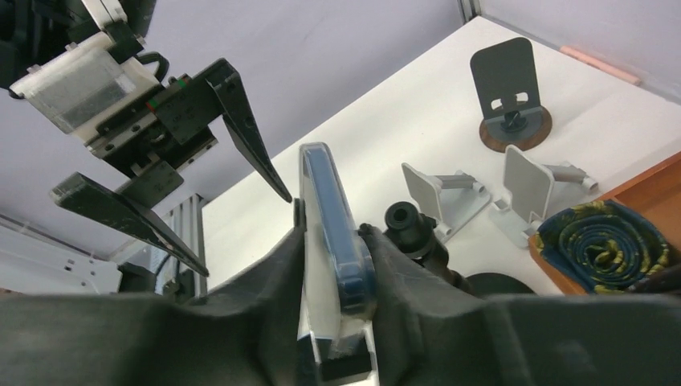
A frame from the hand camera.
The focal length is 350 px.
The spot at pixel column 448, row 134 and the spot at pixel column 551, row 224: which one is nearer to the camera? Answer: the spot at pixel column 551, row 224
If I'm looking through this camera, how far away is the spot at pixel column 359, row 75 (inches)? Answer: approximately 29.4 inches
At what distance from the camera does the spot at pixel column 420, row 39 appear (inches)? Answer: approximately 29.0 inches
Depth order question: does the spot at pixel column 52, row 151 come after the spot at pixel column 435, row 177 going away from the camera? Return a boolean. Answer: true
